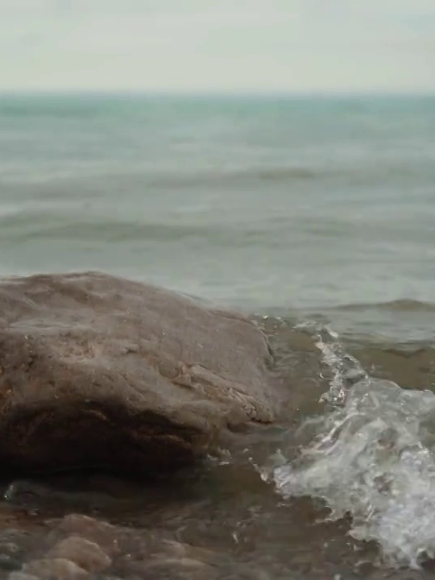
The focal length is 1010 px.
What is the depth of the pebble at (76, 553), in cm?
368.6
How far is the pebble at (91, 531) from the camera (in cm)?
399.0
